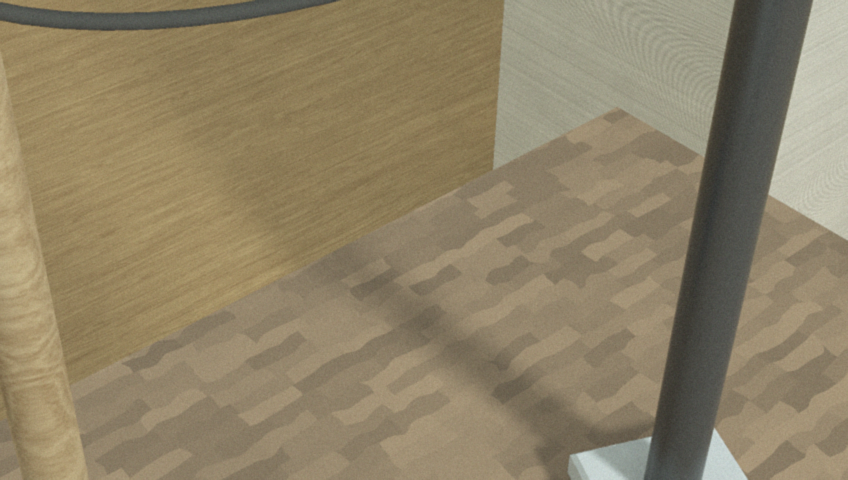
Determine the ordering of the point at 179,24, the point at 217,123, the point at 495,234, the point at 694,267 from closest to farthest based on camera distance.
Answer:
the point at 179,24 → the point at 694,267 → the point at 495,234 → the point at 217,123

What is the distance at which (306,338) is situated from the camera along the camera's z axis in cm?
63.5

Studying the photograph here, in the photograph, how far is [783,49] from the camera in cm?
40.5

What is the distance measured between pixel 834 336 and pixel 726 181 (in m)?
0.238

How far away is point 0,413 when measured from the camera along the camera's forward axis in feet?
6.082

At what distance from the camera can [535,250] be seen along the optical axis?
690 mm

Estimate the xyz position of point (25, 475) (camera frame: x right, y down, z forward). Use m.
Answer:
(-0.129, 0.076, 0.428)

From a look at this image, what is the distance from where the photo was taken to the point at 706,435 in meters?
0.516

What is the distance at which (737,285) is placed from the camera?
467 mm

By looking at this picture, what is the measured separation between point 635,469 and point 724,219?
0.150 metres

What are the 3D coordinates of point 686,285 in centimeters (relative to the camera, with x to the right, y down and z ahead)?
(9.4, 1.6, 47.5)

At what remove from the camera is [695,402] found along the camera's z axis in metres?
0.502

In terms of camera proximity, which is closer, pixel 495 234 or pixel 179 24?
pixel 179 24

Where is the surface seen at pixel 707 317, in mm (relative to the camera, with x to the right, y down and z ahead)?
(102, 28, 475)

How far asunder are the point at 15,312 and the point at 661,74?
836 millimetres

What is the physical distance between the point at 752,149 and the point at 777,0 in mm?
54

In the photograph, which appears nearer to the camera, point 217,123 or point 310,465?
point 310,465

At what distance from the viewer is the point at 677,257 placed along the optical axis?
2.259 feet

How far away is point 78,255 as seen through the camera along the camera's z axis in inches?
83.62

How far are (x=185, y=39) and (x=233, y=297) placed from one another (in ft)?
2.608

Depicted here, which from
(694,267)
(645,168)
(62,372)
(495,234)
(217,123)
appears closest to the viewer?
(62,372)

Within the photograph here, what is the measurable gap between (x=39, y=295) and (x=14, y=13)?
8.9 centimetres
